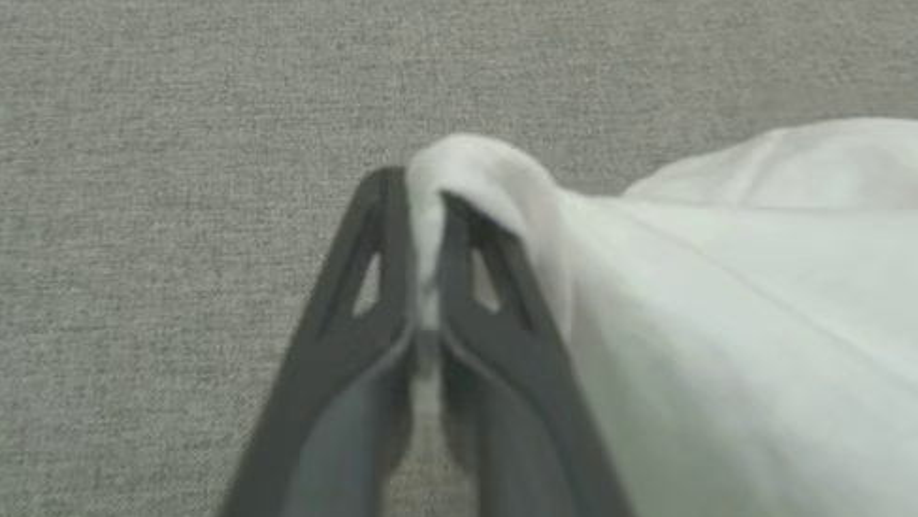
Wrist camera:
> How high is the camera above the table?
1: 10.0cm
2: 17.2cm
2
